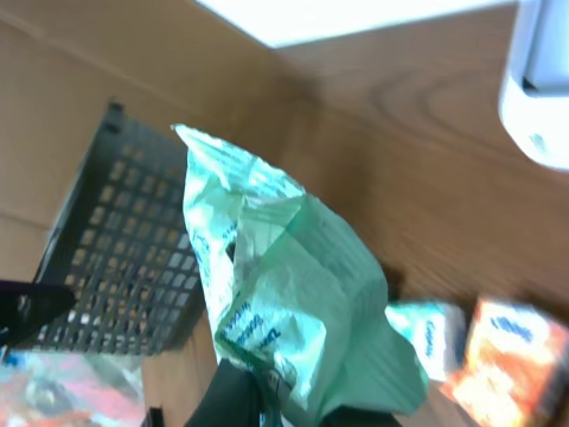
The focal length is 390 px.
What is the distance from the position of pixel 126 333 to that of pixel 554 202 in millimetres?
635

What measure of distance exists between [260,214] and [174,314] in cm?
64.2

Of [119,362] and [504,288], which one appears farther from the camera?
[119,362]

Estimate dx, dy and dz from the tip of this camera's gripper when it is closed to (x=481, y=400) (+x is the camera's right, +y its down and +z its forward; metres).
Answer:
(0.122, 0.078, 0.139)

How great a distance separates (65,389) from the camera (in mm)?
1035

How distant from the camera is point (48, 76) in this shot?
2.580ft

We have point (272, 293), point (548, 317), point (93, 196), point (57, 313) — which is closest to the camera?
point (272, 293)

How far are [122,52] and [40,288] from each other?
661mm

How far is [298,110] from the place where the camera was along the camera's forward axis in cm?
66.8

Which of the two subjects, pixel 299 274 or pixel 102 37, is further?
pixel 102 37

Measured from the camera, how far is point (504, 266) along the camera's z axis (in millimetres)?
285

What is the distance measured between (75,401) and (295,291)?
49.24 inches

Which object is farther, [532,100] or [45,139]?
[45,139]

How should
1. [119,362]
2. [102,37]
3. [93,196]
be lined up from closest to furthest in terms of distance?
[93,196] → [102,37] → [119,362]

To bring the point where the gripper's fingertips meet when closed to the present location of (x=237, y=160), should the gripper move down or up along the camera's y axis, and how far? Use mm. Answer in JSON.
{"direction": "up", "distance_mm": 48}

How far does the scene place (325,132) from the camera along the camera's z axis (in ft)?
1.851

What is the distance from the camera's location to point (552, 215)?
269mm

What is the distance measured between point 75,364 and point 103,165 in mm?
776

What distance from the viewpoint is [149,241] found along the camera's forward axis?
1.902 ft

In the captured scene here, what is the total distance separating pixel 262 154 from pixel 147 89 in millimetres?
352

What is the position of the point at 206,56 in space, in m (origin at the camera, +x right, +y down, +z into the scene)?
(-0.184, -0.372, 0.902)

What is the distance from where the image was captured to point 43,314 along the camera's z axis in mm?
335

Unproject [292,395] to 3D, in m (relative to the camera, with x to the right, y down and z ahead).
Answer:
(0.001, 0.029, 0.062)

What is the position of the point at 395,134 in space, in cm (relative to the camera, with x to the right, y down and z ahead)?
(12.4, -8.9, 43.5)

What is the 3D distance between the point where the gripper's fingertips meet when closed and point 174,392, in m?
0.683

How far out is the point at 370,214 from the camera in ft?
1.386

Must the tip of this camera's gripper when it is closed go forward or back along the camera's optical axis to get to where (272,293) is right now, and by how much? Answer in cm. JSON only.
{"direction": "back", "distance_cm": 2.0}
